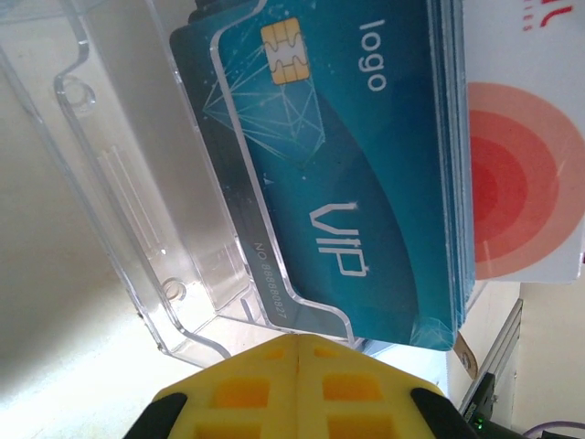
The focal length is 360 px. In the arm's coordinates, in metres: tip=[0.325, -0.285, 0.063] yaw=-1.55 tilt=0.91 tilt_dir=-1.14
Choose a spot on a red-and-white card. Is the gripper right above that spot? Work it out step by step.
Red-and-white card: pixel (521, 183)
Spot straight below the gripper: (198, 311)
Offset right in the picture ≈ 0.030 m
Offset up in the picture ≈ 0.043 m
Picture right, in the arm's axes = (cos(yaw), sin(yaw)) = (cos(-1.55), sin(-1.55)) = (0.021, -1.000)
Picture up, in the arm's axes = (-sin(yaw), cos(yaw)) = (1.000, 0.021)
Move = offset right × picture right + offset up × picture up = 0.030 × (0.021, -1.000) + 0.043 × (1.000, 0.021) = (0.044, -0.029) m
Goal = tip + move = (0.325, -0.285) + (0.044, -0.029) = (0.369, -0.314) m
Distance to move = √(0.044² + (-0.029)²) = 0.053 m
Lined up (within 0.02 m)? 0.053 ≥ 0.02, so no
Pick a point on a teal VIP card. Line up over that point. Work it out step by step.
Teal VIP card: pixel (347, 165)
Spot straight below the gripper: (198, 311)
Offset right in the picture ≈ -0.001 m
Offset up in the picture ≈ 0.048 m
Picture right, in the arm's axes = (cos(yaw), sin(yaw)) = (cos(-1.55), sin(-1.55)) = (0.021, -1.000)
Picture up, in the arm's axes = (-sin(yaw), cos(yaw)) = (1.000, 0.021)
Move = offset right × picture right + offset up × picture up = -0.001 × (0.021, -1.000) + 0.048 × (1.000, 0.021) = (0.048, 0.002) m
Goal = tip + move = (0.325, -0.285) + (0.048, 0.002) = (0.373, -0.283) m
Distance to move = √(0.048² + 0.002²) = 0.048 m
Already lined up (within 0.02 m)? 0.048 ≥ 0.02, so no
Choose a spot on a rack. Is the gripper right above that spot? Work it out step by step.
Rack: pixel (138, 183)
Spot straight below the gripper: (198, 311)
Offset right in the picture ≈ -0.018 m
Offset up in the picture ≈ 0.044 m
Picture right, in the arm's axes = (cos(yaw), sin(yaw)) = (cos(-1.55), sin(-1.55)) = (0.021, -1.000)
Picture up, in the arm's axes = (-sin(yaw), cos(yaw)) = (1.000, 0.021)
Move = offset right × picture right + offset up × picture up = -0.018 × (0.021, -1.000) + 0.044 × (1.000, 0.021) = (0.044, 0.019) m
Goal = tip + move = (0.325, -0.285) + (0.044, 0.019) = (0.369, -0.266) m
Distance to move = √(0.044² + 0.019²) = 0.048 m
Lined up (within 0.02 m)? 0.048 ≥ 0.02, so no
